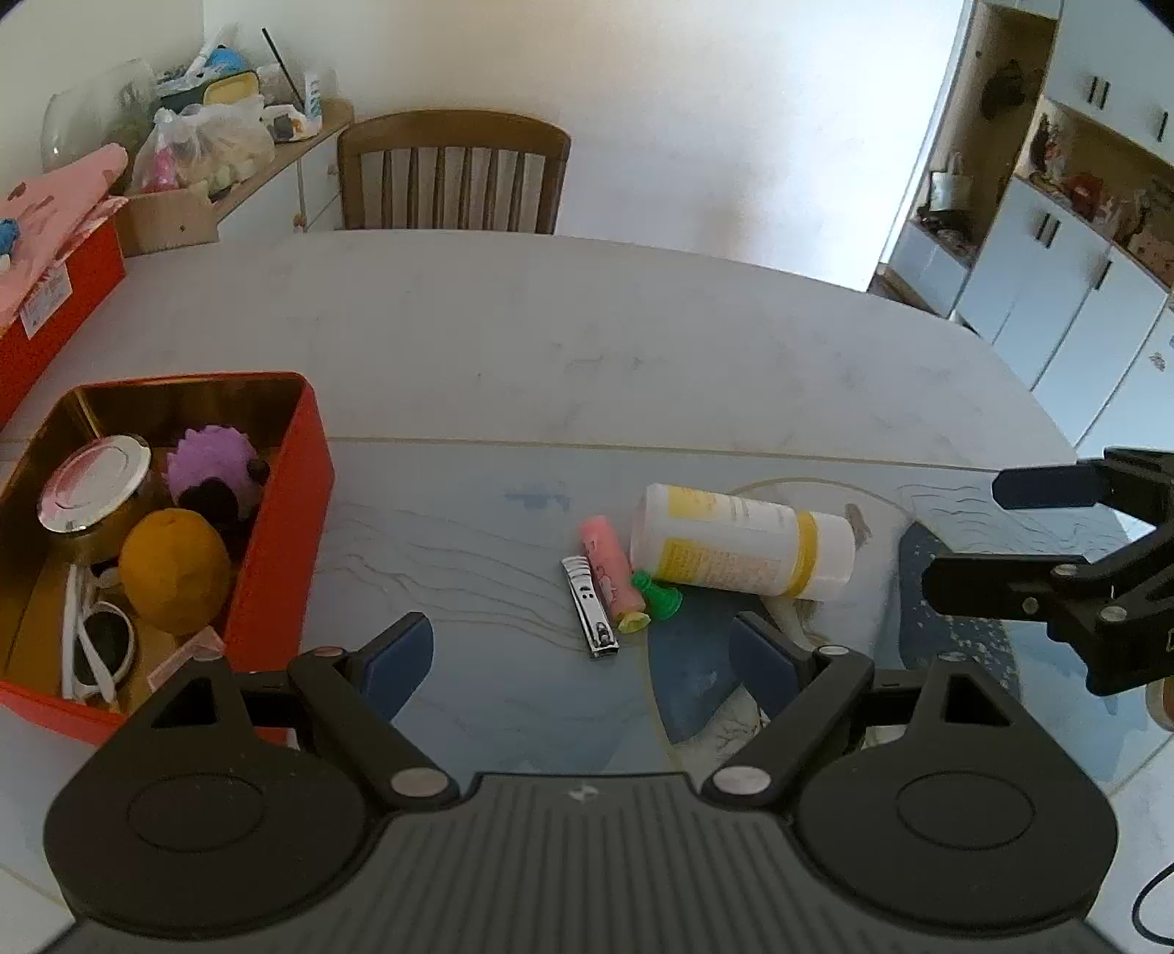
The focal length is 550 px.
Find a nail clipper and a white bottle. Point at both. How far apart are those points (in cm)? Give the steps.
Nail clipper: pixel (592, 605), depth: about 24.7 cm
White bottle: pixel (741, 544), depth: about 23.8 cm
Offset across the image: about 7.2 cm
Depth offset = 24.7 - 23.8 = 0.9 cm
Total distance = sqrt(offset across the image^2 + depth offset^2) = sqrt(7.2^2 + 0.9^2) = 7.3 cm
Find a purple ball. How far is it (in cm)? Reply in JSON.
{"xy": [208, 461], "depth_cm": 21.4}
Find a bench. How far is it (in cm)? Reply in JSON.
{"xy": [587, 344], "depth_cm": 39.6}
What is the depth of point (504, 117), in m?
0.859
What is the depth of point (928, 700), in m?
0.072
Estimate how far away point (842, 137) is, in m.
0.958
